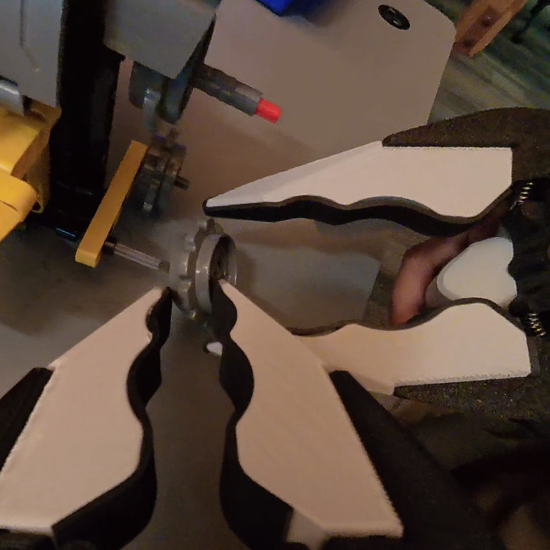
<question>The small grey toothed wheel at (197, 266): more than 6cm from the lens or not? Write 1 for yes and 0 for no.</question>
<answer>1</answer>
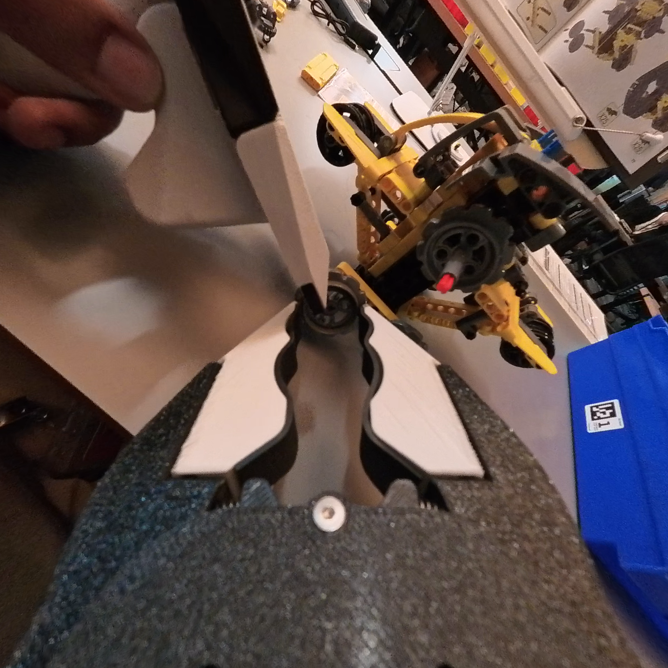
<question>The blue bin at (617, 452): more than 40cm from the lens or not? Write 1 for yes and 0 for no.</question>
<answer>0</answer>
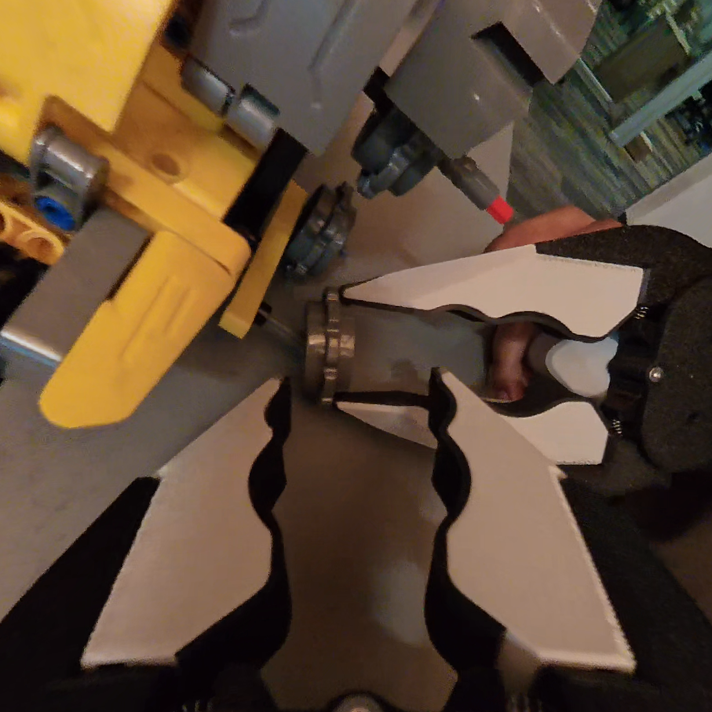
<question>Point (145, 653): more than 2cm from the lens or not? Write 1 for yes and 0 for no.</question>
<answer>1</answer>
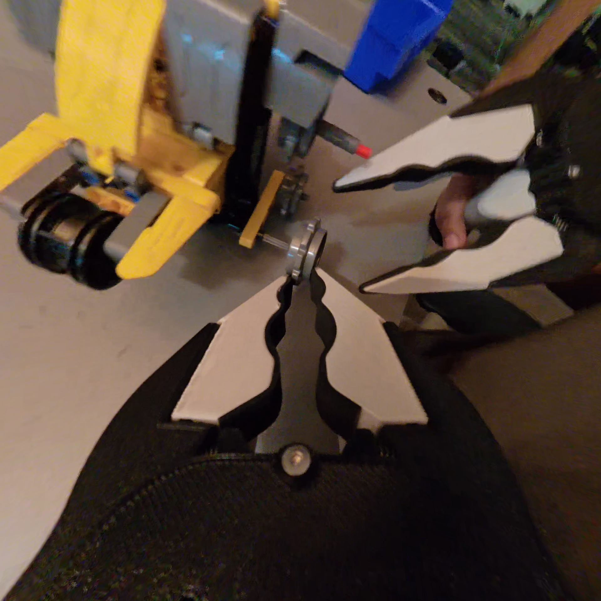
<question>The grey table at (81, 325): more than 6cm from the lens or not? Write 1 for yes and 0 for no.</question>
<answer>1</answer>
